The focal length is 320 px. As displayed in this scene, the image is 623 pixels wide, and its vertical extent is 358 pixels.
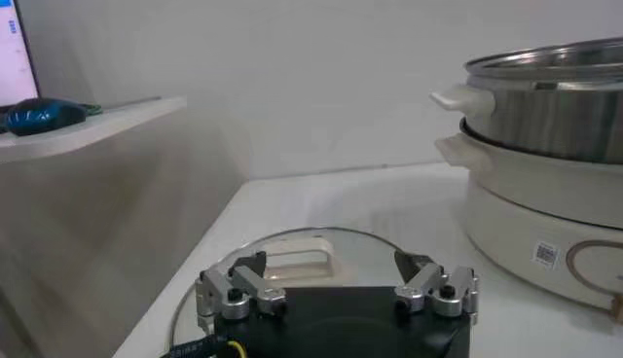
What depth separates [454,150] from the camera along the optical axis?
0.36 meters

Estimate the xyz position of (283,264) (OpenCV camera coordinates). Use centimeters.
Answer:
(-3.3, 8.8, 34.5)

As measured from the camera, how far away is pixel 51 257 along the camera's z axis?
2.899 feet

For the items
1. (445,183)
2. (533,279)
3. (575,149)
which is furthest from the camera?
(445,183)

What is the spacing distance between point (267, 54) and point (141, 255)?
62.1 centimetres

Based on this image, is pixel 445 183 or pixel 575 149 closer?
pixel 575 149

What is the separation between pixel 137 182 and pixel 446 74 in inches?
28.99

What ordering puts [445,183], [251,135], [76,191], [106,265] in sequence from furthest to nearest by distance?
[106,265], [76,191], [251,135], [445,183]

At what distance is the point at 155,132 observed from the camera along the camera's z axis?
2.375 ft

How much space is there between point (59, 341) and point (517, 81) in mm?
1370

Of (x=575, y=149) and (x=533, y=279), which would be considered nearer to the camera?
(x=575, y=149)

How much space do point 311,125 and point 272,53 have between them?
0.540 ft

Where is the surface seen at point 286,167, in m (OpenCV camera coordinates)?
(-0.063, -0.032, 0.728)

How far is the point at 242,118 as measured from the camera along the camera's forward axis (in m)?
0.69

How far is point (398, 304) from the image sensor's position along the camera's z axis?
155 mm

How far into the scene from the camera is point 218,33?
0.64 m

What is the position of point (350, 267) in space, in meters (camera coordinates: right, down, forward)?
(0.045, 0.105, 0.395)

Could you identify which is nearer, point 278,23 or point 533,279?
point 533,279

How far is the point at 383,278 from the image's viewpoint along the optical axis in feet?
1.21

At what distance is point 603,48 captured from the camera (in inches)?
16.41

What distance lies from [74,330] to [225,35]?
1.01 m

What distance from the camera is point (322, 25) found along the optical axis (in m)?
0.61

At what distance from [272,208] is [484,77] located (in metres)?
0.39
